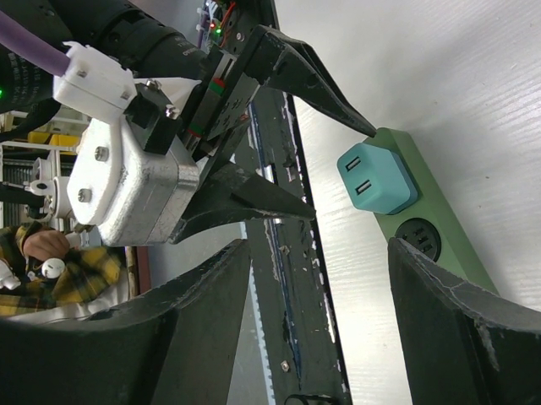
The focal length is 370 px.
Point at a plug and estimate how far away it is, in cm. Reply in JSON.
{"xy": [381, 189], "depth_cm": 22.1}
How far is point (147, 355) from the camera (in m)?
0.06
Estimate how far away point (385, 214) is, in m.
0.27
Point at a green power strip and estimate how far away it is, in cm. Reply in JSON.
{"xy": [431, 208], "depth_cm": 24.9}
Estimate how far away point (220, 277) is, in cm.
10.5
